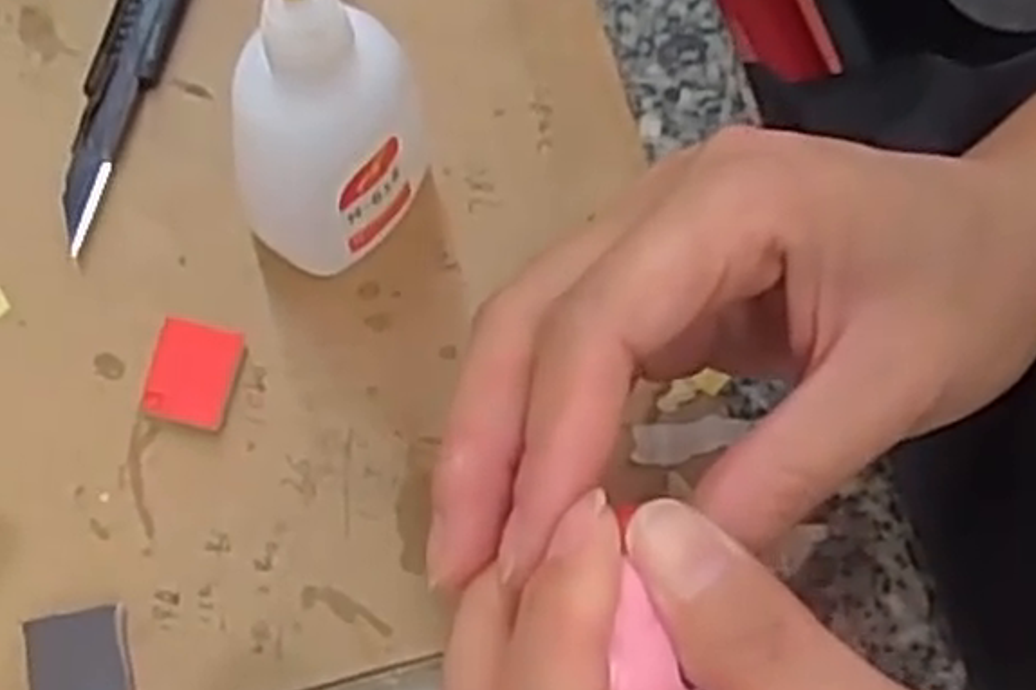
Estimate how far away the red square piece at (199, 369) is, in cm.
28.1
